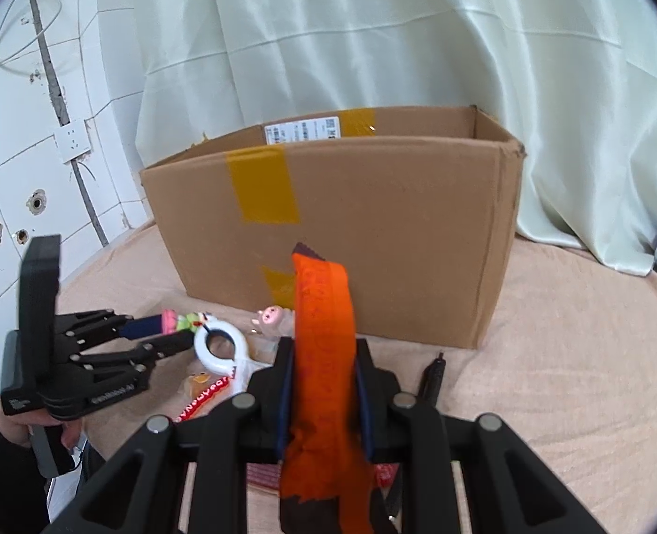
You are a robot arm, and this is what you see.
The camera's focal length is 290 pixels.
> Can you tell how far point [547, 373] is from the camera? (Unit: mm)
Around 173 millimetres.
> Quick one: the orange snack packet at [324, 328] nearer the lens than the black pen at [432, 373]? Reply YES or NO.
YES.
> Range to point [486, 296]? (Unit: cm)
Around 17.8 centimetres.
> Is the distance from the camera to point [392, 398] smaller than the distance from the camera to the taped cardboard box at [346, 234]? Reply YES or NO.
YES.
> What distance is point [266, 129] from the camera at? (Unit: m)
Around 0.427 metres.
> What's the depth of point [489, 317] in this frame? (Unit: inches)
Around 7.5 inches.
